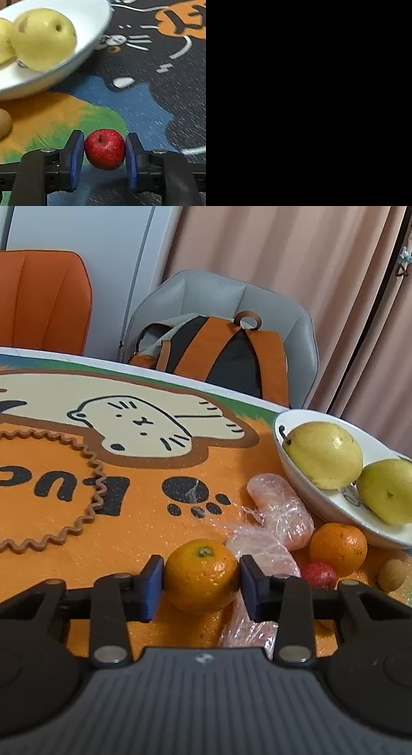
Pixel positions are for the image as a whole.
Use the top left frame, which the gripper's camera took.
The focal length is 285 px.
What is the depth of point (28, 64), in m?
0.27
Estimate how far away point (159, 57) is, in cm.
27.1
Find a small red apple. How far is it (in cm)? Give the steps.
Location: (105, 149)
Endpoints: (105, 128), (105, 170)
Apparent span = 170 − 128 = 42 px
Real span ≈ 1.9 cm
Distance = focal length × real span ÷ apparent span = 285 × 1.9 ÷ 42 = 12.9 cm
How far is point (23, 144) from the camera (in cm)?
22.2
